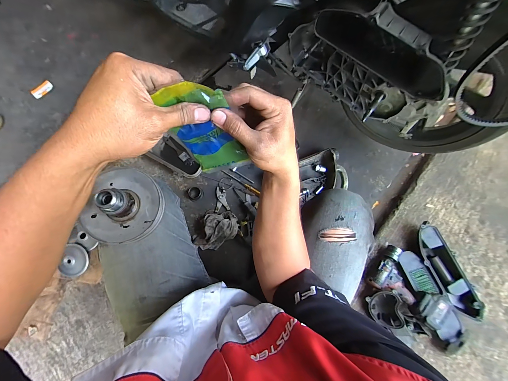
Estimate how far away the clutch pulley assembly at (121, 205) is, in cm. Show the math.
Edges: (82, 211), (164, 210)
Physical size ≈ 13.9 cm
Apparent size = √((164 − 82)² + (211 − 210)²) = 82 px
Focal length ≈ 210 px
Depth = focal length × physical size ÷ apparent size = 210 × 13.9 ÷ 82 = 35.6 cm
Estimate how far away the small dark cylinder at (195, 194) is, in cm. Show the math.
Edges: (187, 193), (203, 193)
Physical size ≈ 6.3 cm
Apparent size = 203 − 187 = 16 px
Depth = focal length × physical size ÷ apparent size = 210 × 6.3 ÷ 16 = 82.7 cm
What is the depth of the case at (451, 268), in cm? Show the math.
Edges: (420, 226), (479, 321)
Physical size ≈ 40.5 cm
Apparent size = √((479 − 420)² + (321 − 226)²) = 112 px
Depth = focal length × physical size ÷ apparent size = 210 × 40.5 ÷ 112 = 75.9 cm
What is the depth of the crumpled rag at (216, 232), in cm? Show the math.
Edges: (193, 235), (236, 235)
Physical size ≈ 15.6 cm
Apparent size = 236 − 193 = 43 px
Depth = focal length × physical size ÷ apparent size = 210 × 15.6 ÷ 43 = 76.2 cm
